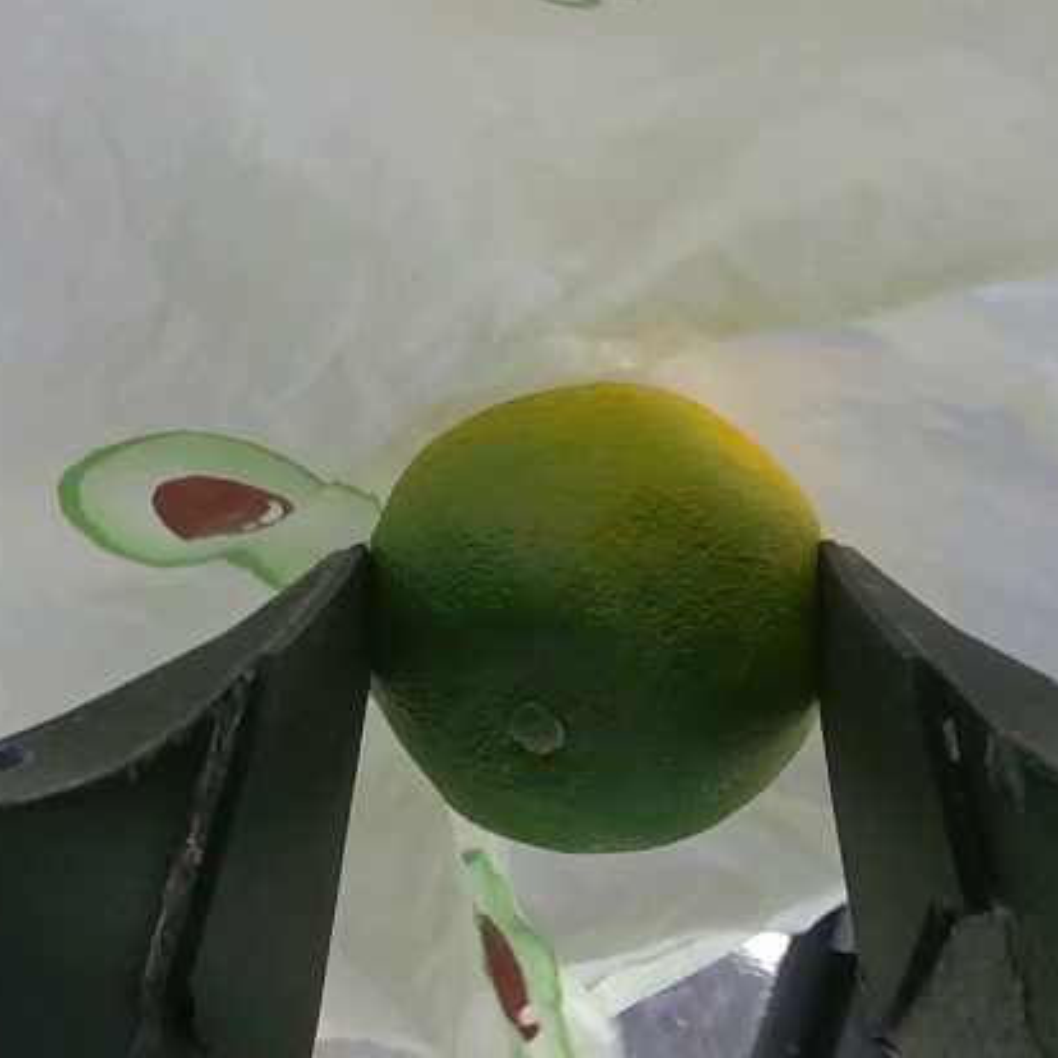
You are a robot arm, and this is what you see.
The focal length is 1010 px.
How wide does the fruit @ column 591, row 573 measure?
About 0.06 meters.

Need depth of the fruit @ column 591, row 573 from the camera.
0.13 meters.

